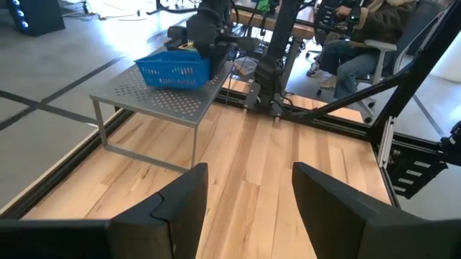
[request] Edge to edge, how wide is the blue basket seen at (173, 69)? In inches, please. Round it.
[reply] 3 inches
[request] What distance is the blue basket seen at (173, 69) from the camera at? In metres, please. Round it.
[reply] 0.47 metres
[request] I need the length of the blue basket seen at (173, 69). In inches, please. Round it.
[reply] 6 inches
